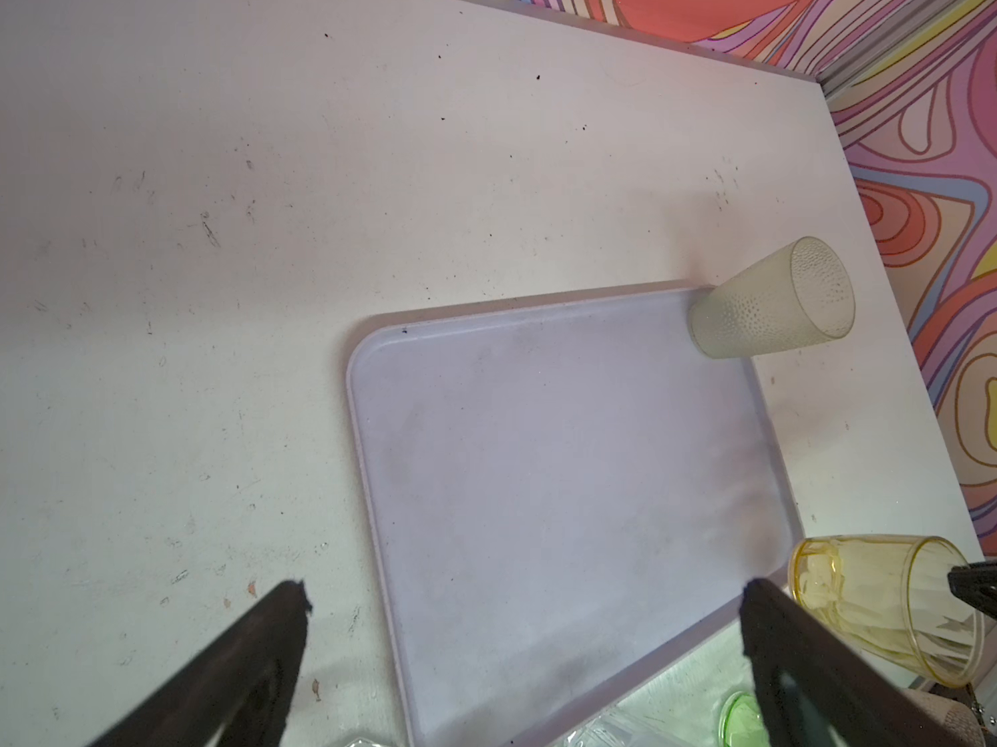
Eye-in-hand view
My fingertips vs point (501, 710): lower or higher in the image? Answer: Higher
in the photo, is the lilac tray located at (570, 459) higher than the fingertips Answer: Yes
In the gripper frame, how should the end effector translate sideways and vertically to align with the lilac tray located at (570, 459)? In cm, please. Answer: Right 4.1 centimeters, then down 13.6 centimeters
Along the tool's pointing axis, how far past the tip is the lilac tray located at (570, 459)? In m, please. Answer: 0.215 meters
